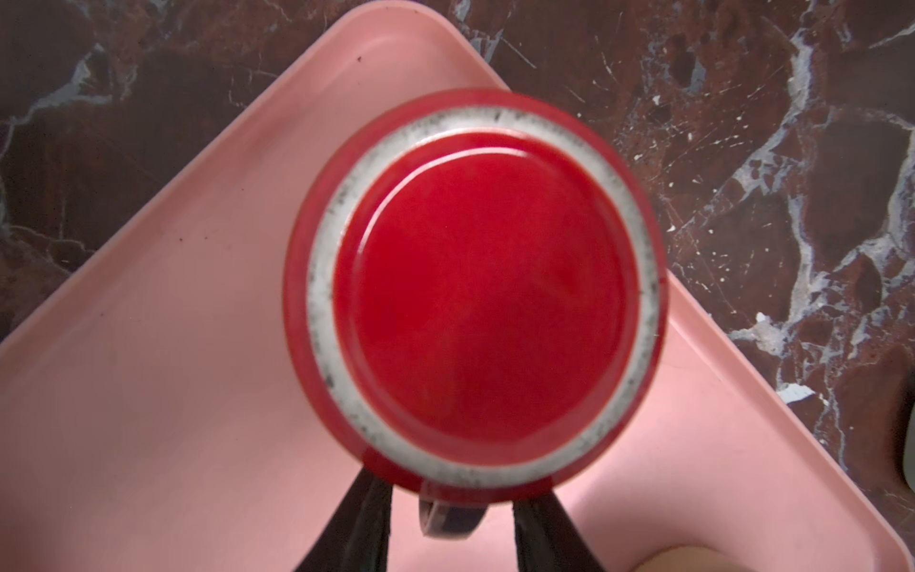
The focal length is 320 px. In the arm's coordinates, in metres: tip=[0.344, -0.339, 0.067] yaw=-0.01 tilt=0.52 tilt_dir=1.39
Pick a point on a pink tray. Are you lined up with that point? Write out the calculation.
Pink tray: at (173, 461)
Where the gripper would land: (441, 409)
Offset right in the picture ≈ -0.114 m
Offset up in the picture ≈ -0.016 m
Picture right, in the arm's axes = (cos(yaw), sin(yaw)) = (cos(-0.01), sin(-0.01)) = (1.000, -0.010)
Picture up, in the arm's axes = (-sin(yaw), cos(yaw)) = (0.010, 1.000)
Move = offset right × picture right + offset up × picture up = -0.114 × (1.000, -0.010) + (-0.016) × (0.010, 1.000) = (-0.114, -0.015) m
Goal = tip + move = (0.344, -0.339) + (-0.114, -0.015) = (0.230, -0.354) m
Length of the move = √((-0.114)² + (-0.015)²) = 0.115 m
Lined up (within 0.02 m)? 0.115 ≥ 0.02, so no
